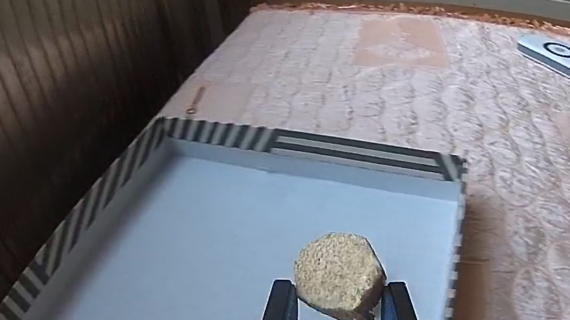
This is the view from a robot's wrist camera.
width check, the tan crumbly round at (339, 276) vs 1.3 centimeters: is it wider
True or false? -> True
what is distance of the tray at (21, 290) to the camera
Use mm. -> Roughly 186 millimeters from the viewpoint.
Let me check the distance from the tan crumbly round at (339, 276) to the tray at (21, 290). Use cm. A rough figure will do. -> It's about 19 centimeters.
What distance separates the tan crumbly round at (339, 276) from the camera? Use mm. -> About 119 millimeters from the camera.
